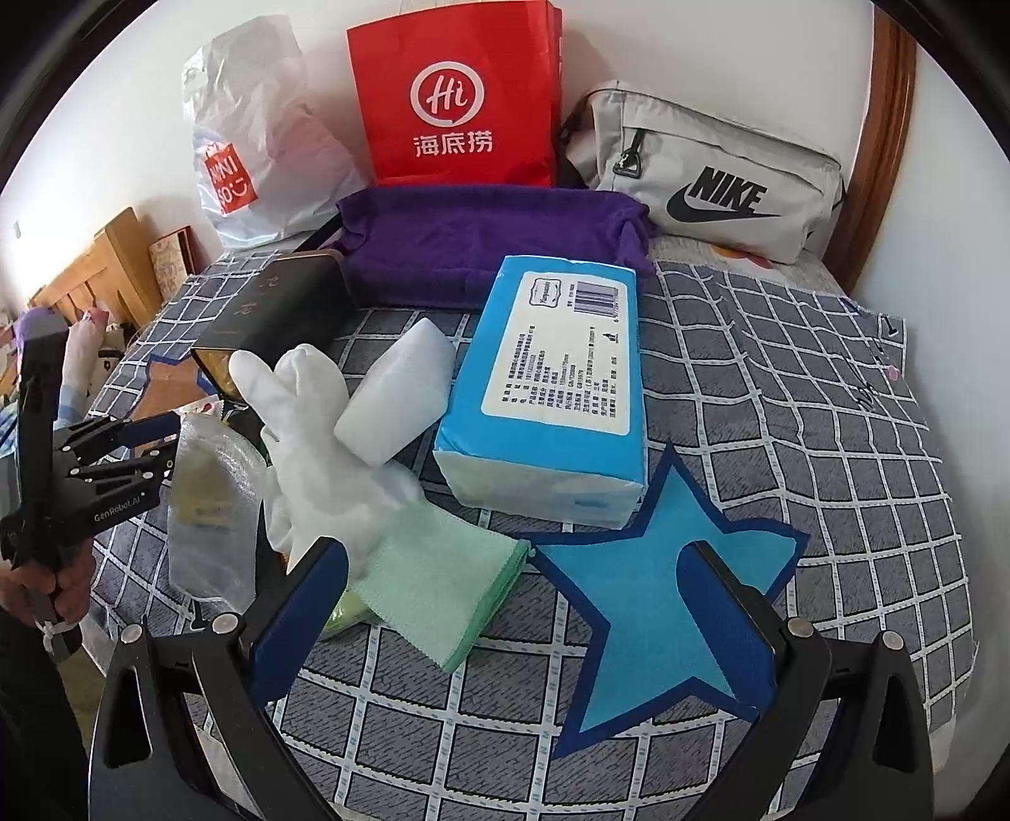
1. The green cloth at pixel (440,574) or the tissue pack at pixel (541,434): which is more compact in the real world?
The green cloth
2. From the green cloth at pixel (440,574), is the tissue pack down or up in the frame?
Up
